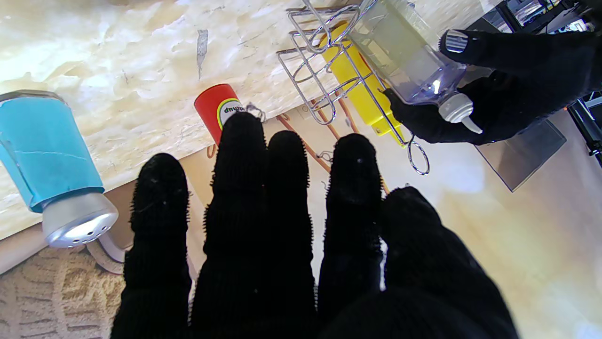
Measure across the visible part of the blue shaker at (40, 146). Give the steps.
Actual size: about 9.9 cm
Edge pixels: (15, 91), (85, 244)
Size in the image = sqrt((85 - 15)^2 + (244 - 91)^2) = 168 px
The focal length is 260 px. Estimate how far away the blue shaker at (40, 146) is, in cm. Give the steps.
Distance = focal length * actual size / size in the image = 260 * 9.9 / 168 = 15.3 cm
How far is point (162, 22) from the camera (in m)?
0.159
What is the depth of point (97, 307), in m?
0.319
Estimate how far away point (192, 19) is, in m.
0.171
